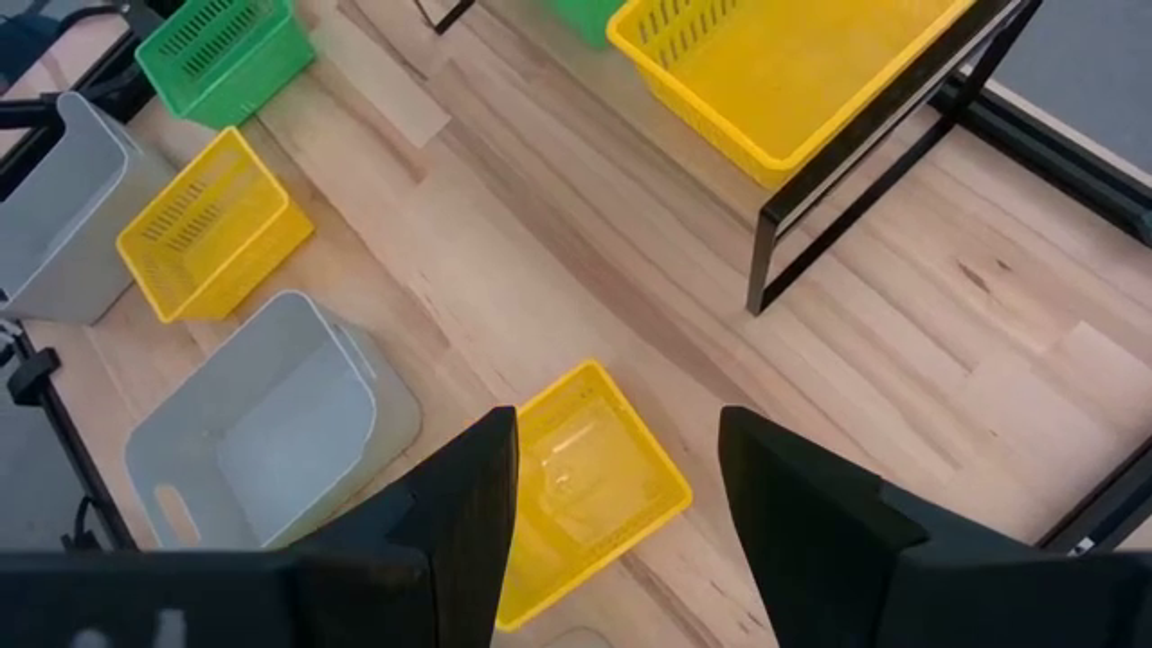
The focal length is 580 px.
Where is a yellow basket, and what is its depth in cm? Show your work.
Location: (222, 225)
Edge pixels: (149, 299), (272, 176)
Size in the image = sqrt((272 - 149)^2 + (299 - 176)^2) = 174 px
Real size ≈ 15.7 cm
Depth = focal length * real size / size in the image = 580 * 15.7 / 174 = 52.3 cm
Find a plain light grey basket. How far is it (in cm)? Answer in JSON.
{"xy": [278, 431], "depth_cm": 50.5}
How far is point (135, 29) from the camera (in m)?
0.589
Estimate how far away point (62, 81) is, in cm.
68.3
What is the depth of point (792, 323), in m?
0.420
